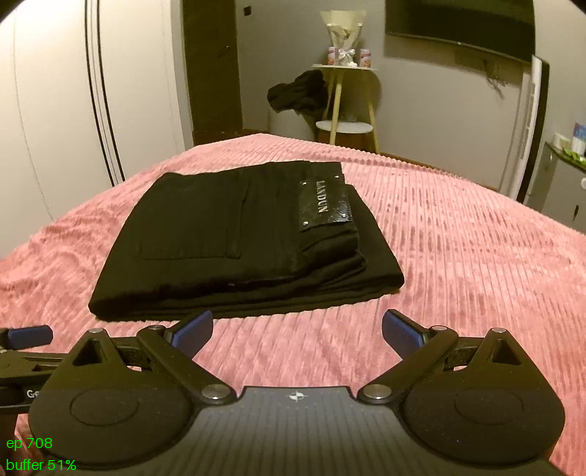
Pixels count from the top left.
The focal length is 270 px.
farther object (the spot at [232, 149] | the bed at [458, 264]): spot at [232, 149]
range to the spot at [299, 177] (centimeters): 36.4
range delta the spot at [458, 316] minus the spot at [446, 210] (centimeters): -17.0
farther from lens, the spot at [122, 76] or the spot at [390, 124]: spot at [390, 124]
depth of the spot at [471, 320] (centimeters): 24.7
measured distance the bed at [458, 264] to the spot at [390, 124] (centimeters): 179.3
